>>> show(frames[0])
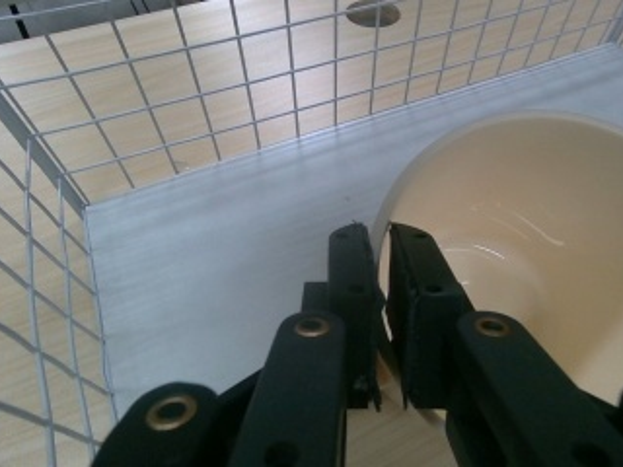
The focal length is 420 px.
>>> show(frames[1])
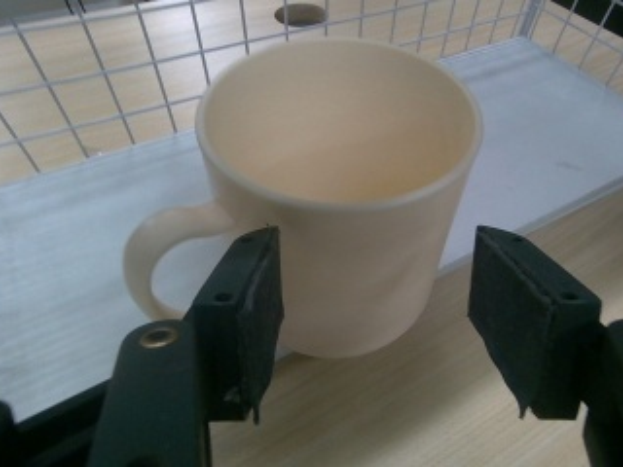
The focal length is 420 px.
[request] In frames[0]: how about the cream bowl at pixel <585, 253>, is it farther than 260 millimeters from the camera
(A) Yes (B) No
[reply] B
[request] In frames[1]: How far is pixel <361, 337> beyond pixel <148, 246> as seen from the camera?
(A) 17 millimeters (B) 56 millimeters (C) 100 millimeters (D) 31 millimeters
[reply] D
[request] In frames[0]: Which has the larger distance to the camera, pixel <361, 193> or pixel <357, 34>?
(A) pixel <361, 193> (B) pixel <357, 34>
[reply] B
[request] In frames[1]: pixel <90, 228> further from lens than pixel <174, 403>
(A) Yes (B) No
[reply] A
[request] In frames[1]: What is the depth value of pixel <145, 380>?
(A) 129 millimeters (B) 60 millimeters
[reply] B
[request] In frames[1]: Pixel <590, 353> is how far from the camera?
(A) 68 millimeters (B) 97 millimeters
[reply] A
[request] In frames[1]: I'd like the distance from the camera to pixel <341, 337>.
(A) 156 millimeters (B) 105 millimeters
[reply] A
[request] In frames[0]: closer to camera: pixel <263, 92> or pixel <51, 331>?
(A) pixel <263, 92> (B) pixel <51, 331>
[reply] B
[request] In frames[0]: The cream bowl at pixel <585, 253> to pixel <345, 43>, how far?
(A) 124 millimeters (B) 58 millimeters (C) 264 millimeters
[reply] C
